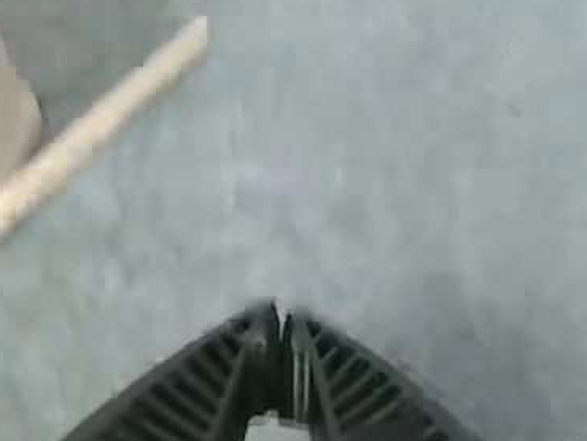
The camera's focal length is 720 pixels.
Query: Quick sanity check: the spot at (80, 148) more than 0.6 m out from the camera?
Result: nope
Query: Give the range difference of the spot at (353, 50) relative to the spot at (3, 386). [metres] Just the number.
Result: 0.075
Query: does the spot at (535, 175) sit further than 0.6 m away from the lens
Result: nope
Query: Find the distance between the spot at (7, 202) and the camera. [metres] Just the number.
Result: 0.260
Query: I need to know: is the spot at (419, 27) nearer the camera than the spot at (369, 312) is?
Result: nope
